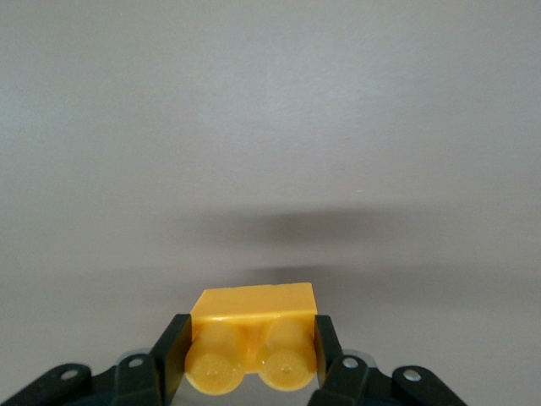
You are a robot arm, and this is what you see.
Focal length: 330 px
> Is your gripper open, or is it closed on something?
It is closed on something held between its two fingers.
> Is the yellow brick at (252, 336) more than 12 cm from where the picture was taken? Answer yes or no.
yes
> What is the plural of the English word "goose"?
Geese
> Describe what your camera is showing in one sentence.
Two black gripper fingers hold a yellow toy brick with two round studs in front of a plain grey surface.
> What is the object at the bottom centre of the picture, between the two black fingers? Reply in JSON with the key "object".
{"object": "yellow toy brick"}
